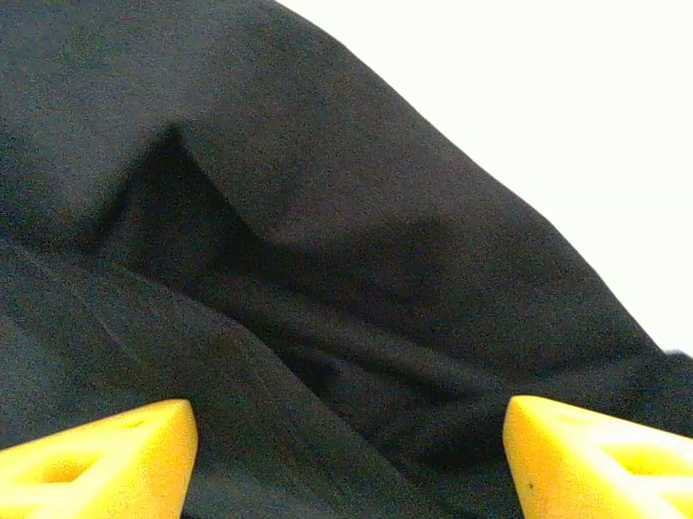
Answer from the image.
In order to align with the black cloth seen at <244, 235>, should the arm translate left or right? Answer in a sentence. From the hand's current position, the black cloth seen at <244, 235> is to the left.
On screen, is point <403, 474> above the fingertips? No.
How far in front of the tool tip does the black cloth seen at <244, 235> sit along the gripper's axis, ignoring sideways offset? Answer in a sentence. The black cloth seen at <244, 235> lies ahead of the gripper tips, along the gripper axis, by 3.2 cm.
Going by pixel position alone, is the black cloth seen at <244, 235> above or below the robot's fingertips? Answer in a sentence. The black cloth seen at <244, 235> appears above the robot's fingertips in the 2D image.
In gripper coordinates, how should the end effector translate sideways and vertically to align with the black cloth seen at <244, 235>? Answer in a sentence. The alignment correction needed for the black cloth seen at <244, 235> in gripper coordinates is 2.6 cm left and 3.1 cm up.
